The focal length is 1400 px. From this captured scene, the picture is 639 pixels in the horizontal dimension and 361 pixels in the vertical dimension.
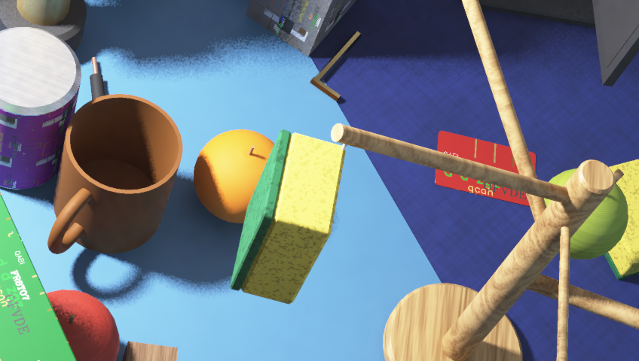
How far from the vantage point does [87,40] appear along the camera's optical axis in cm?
112.3

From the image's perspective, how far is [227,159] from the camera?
3.362ft

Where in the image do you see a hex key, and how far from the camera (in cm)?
[331, 65], 116.5 cm

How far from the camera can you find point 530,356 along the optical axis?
108.0 cm

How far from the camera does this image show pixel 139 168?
1069 millimetres

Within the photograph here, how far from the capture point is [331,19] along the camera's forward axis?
115.9cm

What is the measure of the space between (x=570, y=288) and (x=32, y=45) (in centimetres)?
40.5

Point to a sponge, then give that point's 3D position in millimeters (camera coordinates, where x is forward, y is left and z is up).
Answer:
(288, 216), at (727, 16, -19)

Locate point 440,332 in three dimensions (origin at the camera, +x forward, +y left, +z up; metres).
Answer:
(1.053, -0.091, -0.115)

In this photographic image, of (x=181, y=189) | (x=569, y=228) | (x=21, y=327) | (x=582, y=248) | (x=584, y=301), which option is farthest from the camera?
(x=181, y=189)

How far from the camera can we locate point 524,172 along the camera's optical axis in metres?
0.897

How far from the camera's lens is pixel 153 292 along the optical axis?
3.363 feet

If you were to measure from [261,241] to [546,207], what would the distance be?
22.2 cm

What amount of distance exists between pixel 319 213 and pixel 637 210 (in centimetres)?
47.8

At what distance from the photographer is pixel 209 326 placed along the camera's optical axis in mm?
1023

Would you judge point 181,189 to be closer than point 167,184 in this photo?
No

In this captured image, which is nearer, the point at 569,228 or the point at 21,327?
the point at 21,327

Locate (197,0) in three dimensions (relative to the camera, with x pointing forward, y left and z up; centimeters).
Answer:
(117.2, 10.2, 15.1)

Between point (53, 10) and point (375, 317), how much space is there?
33.8 cm
